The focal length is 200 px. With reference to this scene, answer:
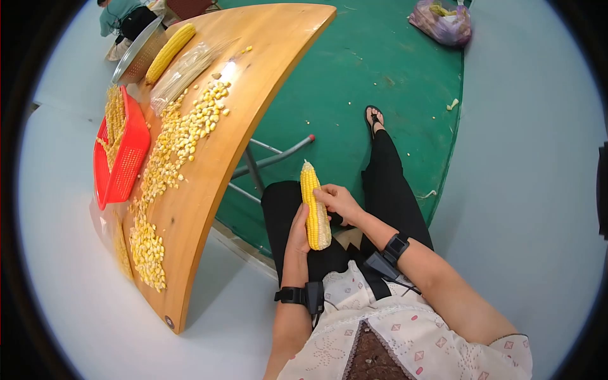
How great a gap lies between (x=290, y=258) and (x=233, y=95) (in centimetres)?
33.9

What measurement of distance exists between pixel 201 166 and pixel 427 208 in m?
1.002

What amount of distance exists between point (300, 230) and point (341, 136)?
0.693 m

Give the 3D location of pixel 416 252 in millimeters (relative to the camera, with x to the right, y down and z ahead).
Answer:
(187, 113, 317)

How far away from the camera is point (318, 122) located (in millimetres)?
998

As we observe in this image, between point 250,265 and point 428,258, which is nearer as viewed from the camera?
point 428,258

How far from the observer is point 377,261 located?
1.122 feet

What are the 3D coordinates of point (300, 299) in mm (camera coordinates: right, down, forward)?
(-32, 223, 357)

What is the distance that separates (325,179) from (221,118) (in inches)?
28.93

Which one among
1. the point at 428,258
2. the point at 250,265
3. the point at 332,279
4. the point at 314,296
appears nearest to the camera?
the point at 428,258

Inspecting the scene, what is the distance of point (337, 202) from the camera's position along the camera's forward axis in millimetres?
395

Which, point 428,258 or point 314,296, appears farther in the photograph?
point 314,296

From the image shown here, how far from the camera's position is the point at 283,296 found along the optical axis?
36.1 centimetres

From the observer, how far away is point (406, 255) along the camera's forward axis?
1.074ft

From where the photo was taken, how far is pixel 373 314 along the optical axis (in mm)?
236

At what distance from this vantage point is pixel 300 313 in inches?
13.13

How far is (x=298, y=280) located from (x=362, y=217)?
18.5 cm

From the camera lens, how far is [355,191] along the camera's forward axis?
37.68 inches

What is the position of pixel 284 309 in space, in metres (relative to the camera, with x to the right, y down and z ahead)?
(-0.065, 0.237, 0.337)

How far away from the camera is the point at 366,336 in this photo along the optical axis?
0.196 meters

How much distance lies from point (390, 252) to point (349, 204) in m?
0.128

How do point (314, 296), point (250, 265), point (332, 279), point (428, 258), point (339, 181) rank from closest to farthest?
1. point (428, 258)
2. point (314, 296)
3. point (332, 279)
4. point (250, 265)
5. point (339, 181)
